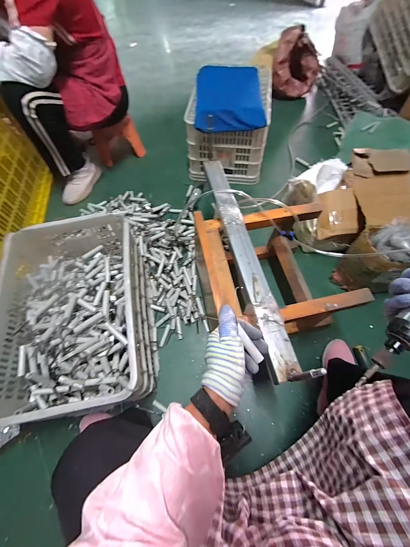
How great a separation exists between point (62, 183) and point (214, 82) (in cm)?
83.8

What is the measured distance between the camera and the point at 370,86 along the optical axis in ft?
4.547

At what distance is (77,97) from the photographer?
93.9 centimetres

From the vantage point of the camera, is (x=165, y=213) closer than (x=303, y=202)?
No

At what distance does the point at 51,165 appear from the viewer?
41.68 inches

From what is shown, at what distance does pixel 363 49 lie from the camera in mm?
1500

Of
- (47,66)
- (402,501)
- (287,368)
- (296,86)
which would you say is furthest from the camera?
(296,86)

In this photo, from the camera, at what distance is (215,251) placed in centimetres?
67.5

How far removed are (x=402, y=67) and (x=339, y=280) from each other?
3.974ft

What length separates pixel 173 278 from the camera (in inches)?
36.14

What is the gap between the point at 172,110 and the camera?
153.7 centimetres

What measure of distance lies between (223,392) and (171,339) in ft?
1.772

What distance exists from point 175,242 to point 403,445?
849 millimetres

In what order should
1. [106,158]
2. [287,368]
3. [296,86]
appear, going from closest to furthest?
[287,368], [106,158], [296,86]

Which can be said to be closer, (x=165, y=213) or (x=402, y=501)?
(x=402, y=501)

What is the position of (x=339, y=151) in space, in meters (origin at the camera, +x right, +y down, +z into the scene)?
(0.737, -0.671, 1.304)

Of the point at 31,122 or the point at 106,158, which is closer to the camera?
the point at 31,122

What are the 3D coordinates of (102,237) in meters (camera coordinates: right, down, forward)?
(-0.353, -0.123, 0.821)

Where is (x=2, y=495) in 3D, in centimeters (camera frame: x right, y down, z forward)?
(-56.8, 62.0, 66.6)

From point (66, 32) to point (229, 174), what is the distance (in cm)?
77.9

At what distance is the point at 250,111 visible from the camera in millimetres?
910

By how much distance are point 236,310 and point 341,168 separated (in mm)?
802

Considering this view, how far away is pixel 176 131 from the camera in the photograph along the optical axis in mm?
1379
